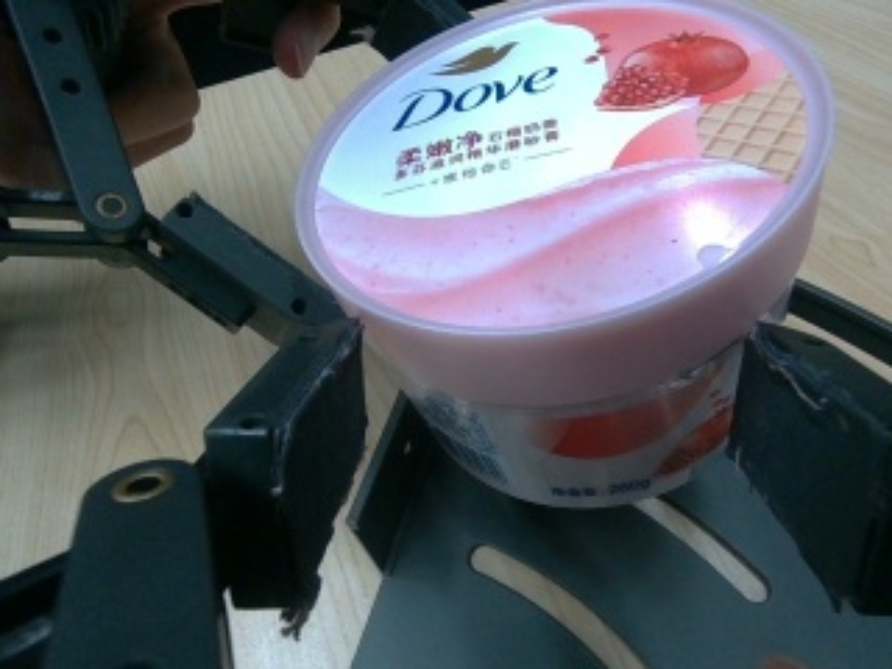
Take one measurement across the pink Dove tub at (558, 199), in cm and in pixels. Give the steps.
Actual span ≈ 7.6 cm
Edges: (331, 125), (767, 310)
Span in the image = sqrt((767 - 331)^2 + (310 - 125)^2) = 474 px
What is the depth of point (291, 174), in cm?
31.5
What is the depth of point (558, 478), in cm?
12.0
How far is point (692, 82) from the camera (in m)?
0.09
